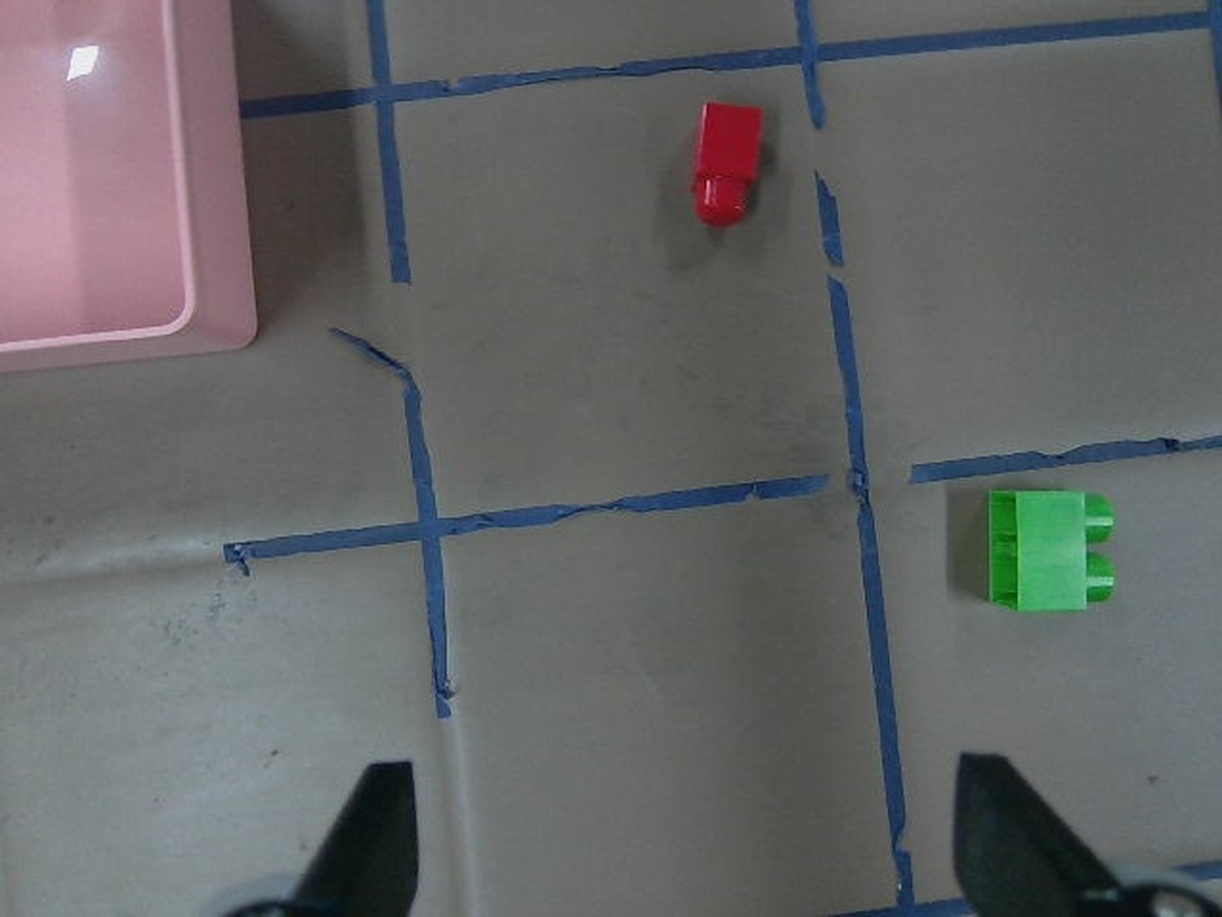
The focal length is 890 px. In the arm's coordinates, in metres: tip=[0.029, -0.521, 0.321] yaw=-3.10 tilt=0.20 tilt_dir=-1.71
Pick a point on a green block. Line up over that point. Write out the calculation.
Green block: at (1047, 551)
Spot straight below the gripper: (619, 618)
Error right in the image ≈ 0.221 m
Error up in the image ≈ 0.031 m
Image right, in the arm's axes = (cos(yaw), sin(yaw)) = (cos(-3.10), sin(-3.10)) = (-0.999, -0.042)
Image up, in the arm's axes = (-sin(yaw), cos(yaw)) = (0.042, -0.999)
Move = error right × image right + error up × image up = 0.221 × (-0.999, -0.042) + 0.031 × (0.042, -0.999) = (-0.219, -0.040) m
Goal = tip + move = (0.029, -0.521) + (-0.219, -0.040) = (-0.190, -0.561) m
Length of the move = √((-0.219)² + (-0.040)²) = 0.223 m
Lined up before moving (within 0.02 m)? 0.223 ≥ 0.02, so no
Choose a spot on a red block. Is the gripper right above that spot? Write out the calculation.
Red block: at (726, 157)
Spot straight below the gripper: (619, 618)
Error right in the image ≈ 0.060 m
Error up in the image ≈ 0.238 m
Image right, in the arm's axes = (cos(yaw), sin(yaw)) = (cos(-3.10), sin(-3.10)) = (-0.999, -0.042)
Image up, in the arm's axes = (-sin(yaw), cos(yaw)) = (0.042, -0.999)
Move = error right × image right + error up × image up = 0.060 × (-0.999, -0.042) + 0.238 × (0.042, -0.999) = (-0.050, -0.240) m
Goal = tip + move = (0.029, -0.521) + (-0.050, -0.240) = (-0.021, -0.761) m
Length of the move = √((-0.050)² + (-0.240)²) = 0.245 m
Lined up (within 0.02 m)? 0.245 ≥ 0.02, so no
